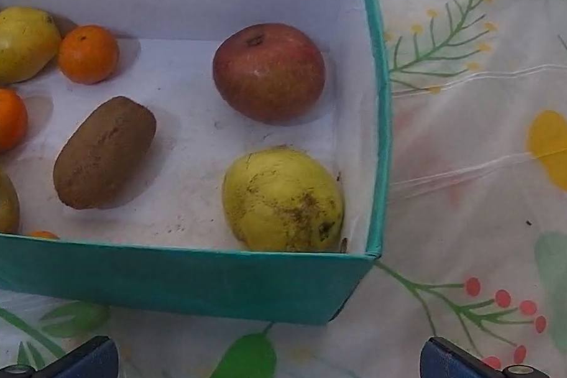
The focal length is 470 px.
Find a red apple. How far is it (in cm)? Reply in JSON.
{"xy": [268, 73], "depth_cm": 25.2}
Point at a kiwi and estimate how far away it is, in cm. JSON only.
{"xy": [103, 152], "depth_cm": 24.5}
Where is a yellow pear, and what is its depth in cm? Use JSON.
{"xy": [282, 201], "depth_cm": 21.6}
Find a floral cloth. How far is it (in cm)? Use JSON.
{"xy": [540, 185], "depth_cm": 28.9}
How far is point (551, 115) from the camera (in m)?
0.314
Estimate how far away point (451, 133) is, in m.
0.300
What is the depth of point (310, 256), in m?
0.149
